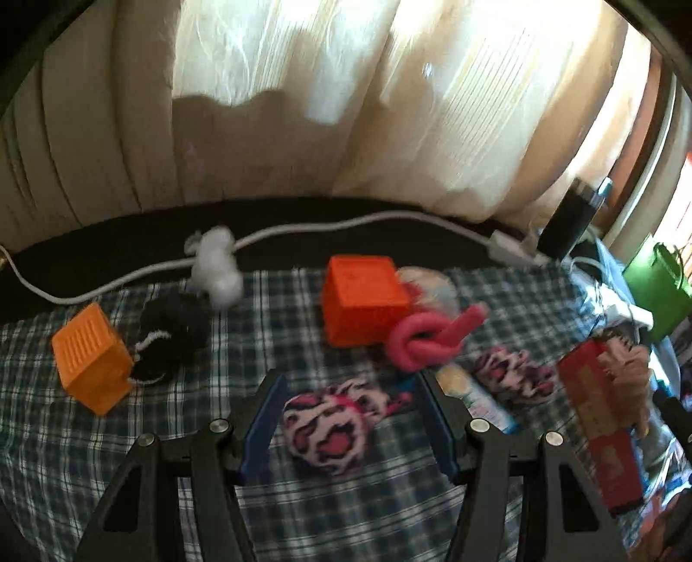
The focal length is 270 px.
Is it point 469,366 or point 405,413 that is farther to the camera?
point 469,366

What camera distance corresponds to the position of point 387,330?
207 millimetres

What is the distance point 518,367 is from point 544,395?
0.124 ft

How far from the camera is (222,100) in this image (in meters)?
0.21

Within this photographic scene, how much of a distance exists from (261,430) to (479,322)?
16.4 cm

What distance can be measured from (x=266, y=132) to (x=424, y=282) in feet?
0.82

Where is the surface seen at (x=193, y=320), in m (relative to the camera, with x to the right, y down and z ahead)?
(-0.106, 0.011, 0.158)

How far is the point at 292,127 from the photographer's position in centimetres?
25.7

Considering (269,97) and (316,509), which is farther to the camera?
(269,97)

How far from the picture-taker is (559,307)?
0.32m

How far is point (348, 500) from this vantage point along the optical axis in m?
0.14

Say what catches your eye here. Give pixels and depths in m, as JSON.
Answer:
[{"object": "blue-white tube", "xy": [475, 397], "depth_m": 0.180}, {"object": "pink knotted toy", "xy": [427, 337], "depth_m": 0.199}, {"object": "black-and-white sock", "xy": [168, 342], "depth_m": 0.147}, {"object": "white sock", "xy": [218, 268], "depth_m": 0.198}, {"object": "pink leopard-print sock ball", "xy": [325, 432], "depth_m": 0.133}, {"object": "plaid cloth", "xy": [302, 510], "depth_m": 0.125}]

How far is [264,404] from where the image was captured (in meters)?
0.09

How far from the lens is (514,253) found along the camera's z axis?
348 mm

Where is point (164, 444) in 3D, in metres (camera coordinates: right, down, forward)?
(-0.061, 0.046, 0.063)

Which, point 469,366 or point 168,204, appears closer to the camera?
point 469,366

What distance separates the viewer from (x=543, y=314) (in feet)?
0.99

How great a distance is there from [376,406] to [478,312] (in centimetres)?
9.9
